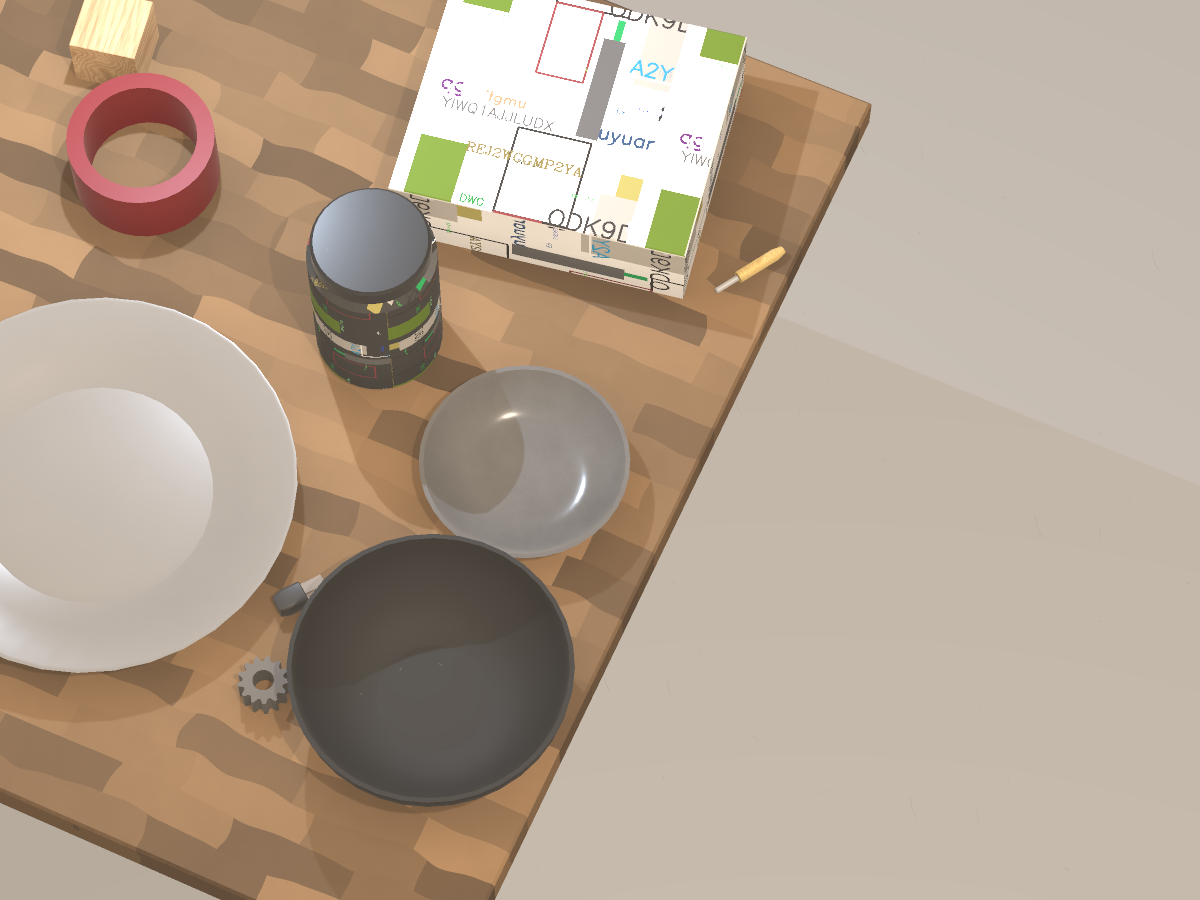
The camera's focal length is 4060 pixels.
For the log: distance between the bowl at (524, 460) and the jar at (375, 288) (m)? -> 0.17
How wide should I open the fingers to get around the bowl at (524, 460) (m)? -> 0.14
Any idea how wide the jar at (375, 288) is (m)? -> 0.08
